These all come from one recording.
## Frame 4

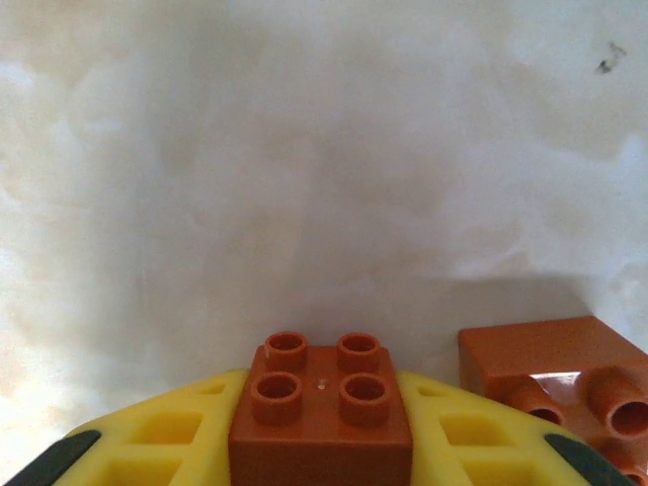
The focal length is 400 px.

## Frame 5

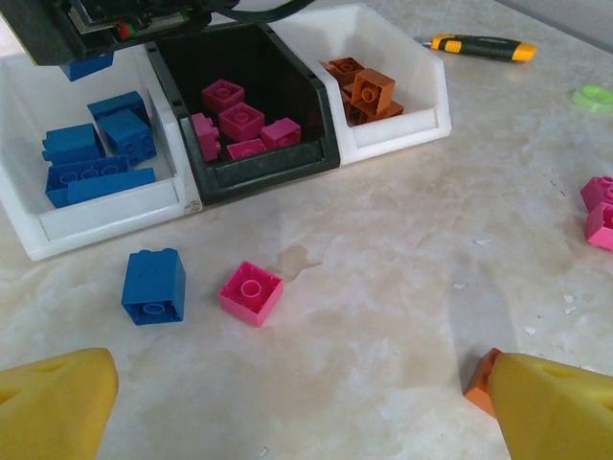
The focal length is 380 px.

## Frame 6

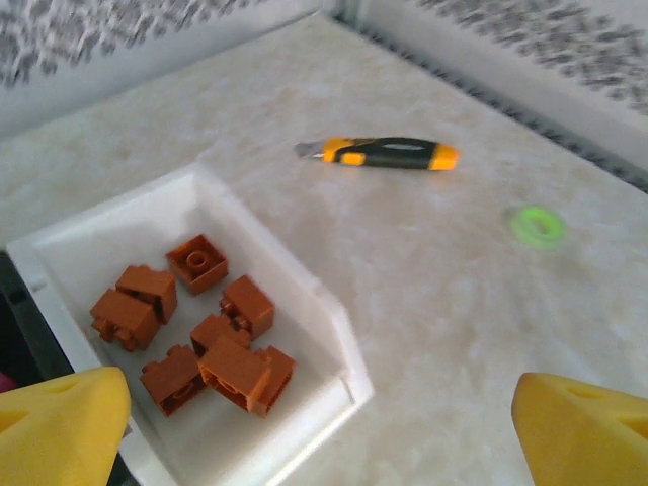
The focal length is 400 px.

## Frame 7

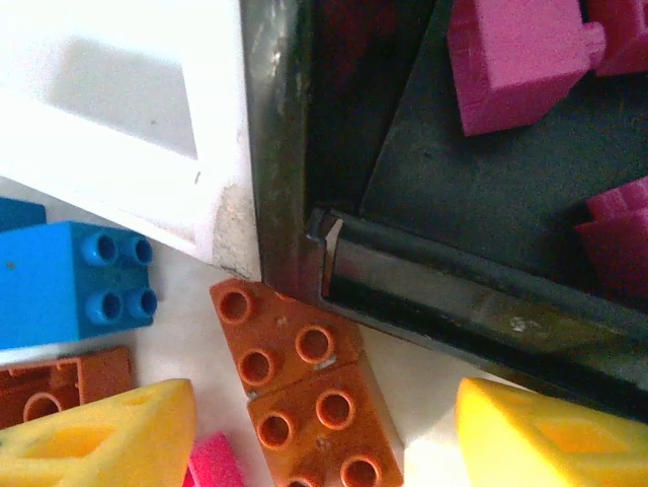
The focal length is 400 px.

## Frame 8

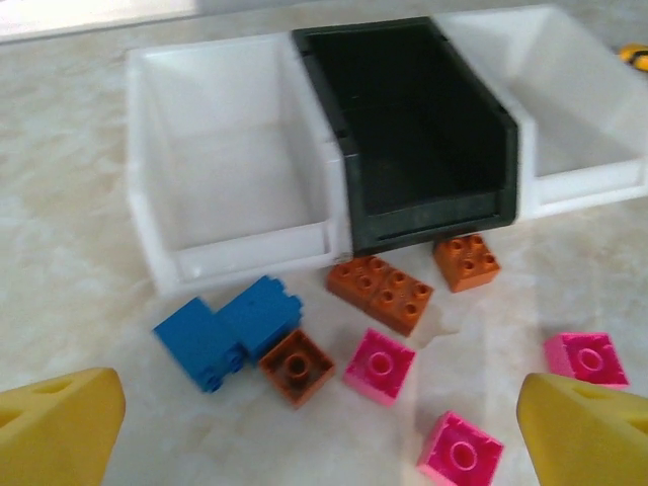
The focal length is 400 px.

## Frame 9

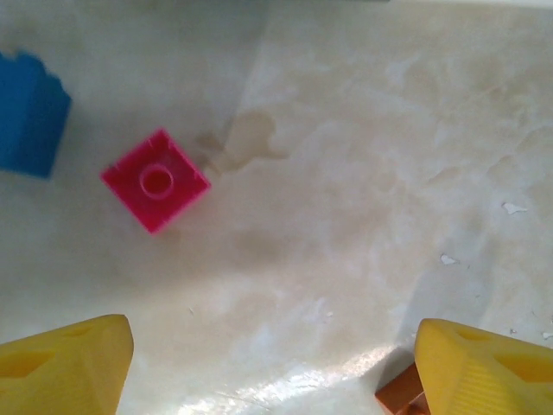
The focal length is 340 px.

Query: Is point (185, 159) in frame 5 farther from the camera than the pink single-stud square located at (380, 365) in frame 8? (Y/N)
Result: Y.
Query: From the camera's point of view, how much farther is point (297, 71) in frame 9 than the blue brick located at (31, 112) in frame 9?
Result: About 5.0 centimeters.
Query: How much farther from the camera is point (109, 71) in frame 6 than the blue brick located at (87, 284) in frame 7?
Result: 30.4 centimeters.
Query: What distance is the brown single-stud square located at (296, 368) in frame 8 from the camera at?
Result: About 22.9 centimeters.
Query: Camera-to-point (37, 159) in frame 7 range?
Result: About 9.6 centimeters.
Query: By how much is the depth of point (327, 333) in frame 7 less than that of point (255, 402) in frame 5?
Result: 13.1 centimeters.
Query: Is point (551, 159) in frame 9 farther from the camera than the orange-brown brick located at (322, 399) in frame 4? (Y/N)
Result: Y.
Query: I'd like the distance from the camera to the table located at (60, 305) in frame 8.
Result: About 26.2 centimeters.
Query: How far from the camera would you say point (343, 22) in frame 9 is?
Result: About 18.1 centimeters.
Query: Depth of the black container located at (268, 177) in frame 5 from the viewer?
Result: About 30.2 centimeters.
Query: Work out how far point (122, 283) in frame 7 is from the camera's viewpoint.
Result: About 11.9 centimeters.
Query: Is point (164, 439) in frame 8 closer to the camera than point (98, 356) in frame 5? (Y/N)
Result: N.
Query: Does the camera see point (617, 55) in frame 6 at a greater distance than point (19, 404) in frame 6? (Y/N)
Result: Y.
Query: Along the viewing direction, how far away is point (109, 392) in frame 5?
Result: About 9.2 centimeters.
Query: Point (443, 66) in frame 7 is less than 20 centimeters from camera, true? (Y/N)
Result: Y.
